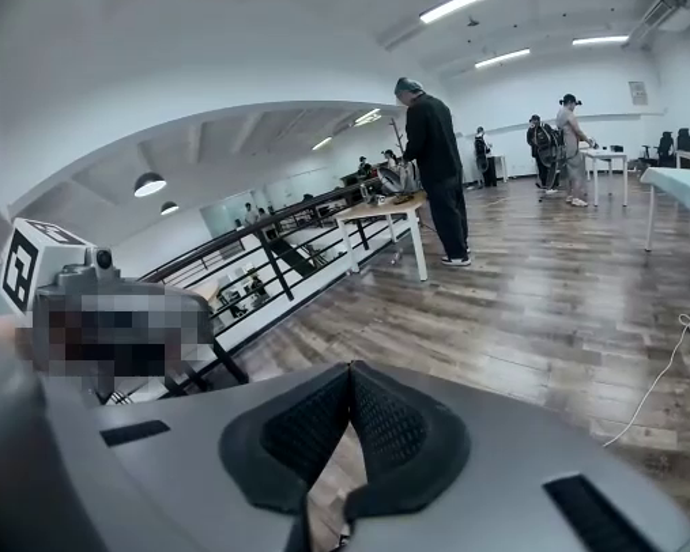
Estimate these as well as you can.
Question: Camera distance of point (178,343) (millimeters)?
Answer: 120

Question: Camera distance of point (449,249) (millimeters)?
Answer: 1830

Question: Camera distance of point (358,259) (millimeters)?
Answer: 2738

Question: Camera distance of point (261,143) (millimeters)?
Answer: 5496

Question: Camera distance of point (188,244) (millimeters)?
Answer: 5854

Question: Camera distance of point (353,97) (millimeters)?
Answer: 2360

